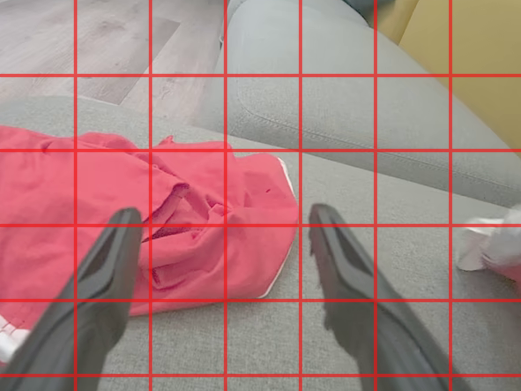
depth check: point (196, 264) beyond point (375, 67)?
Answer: No
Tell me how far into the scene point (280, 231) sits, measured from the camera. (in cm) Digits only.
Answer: 29.7
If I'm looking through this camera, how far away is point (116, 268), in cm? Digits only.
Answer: 8.2
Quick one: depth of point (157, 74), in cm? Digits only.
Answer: 154.0
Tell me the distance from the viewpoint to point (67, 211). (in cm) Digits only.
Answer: 23.2
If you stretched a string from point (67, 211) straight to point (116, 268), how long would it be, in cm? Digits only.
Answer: 16.9
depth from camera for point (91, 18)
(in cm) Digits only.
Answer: 189.5
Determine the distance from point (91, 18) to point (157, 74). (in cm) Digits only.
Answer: 65.4
